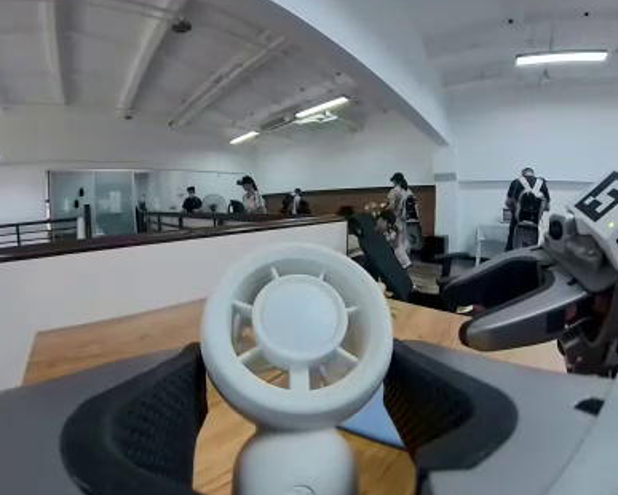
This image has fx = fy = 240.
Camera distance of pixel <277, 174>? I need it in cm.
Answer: 578 cm
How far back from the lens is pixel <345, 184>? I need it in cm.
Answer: 519 cm
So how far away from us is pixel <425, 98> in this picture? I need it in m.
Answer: 2.72 m
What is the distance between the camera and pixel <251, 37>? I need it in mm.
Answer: 2604 mm
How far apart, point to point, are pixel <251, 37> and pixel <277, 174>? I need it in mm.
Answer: 3378 mm
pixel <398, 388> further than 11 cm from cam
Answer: No
